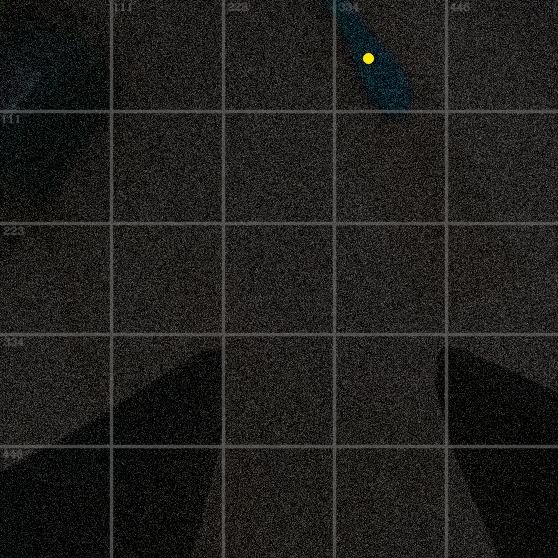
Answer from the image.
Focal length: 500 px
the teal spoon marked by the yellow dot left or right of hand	right
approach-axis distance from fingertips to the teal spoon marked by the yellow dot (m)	0.156
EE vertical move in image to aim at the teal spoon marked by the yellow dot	up
